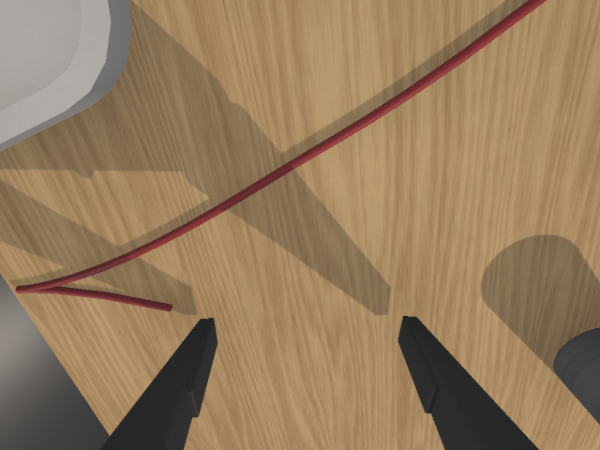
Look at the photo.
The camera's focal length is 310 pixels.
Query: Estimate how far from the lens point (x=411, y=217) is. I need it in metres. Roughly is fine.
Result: Close to 0.12 metres.
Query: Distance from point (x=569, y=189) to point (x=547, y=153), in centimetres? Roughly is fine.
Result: Roughly 2 centimetres in a straight line.
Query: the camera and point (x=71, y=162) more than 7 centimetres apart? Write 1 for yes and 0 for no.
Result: 1
